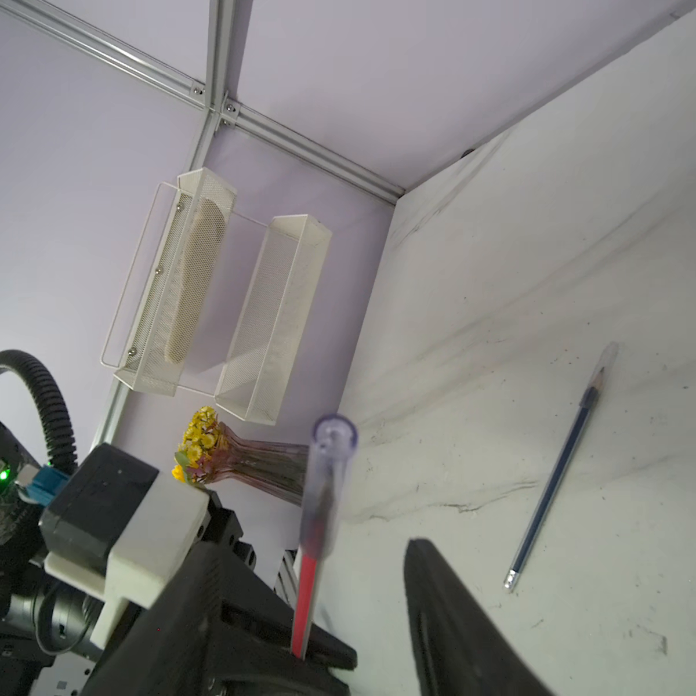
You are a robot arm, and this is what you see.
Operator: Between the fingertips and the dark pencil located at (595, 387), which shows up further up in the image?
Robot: The dark pencil located at (595, 387).
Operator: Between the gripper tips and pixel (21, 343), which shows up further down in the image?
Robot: The gripper tips.
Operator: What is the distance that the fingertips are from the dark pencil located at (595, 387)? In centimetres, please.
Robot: About 30.0 centimetres.
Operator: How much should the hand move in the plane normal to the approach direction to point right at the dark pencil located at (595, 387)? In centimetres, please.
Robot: Right: 21.8 centimetres and down: 7.6 centimetres.
